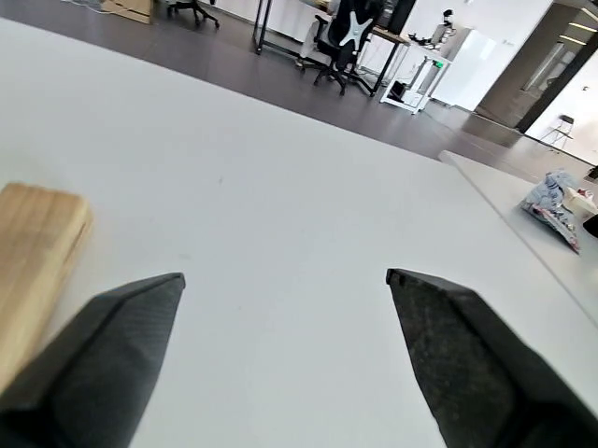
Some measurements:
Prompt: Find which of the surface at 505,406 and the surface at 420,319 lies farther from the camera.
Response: the surface at 420,319

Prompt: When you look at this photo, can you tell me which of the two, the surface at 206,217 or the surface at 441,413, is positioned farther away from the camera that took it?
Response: the surface at 206,217

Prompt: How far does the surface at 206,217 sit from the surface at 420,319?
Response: 7.3 in

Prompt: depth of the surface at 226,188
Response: 10.2 in

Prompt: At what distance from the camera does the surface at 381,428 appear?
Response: 6.4 in

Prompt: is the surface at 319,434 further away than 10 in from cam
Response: no

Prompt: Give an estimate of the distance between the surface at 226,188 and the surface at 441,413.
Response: 9.2 in

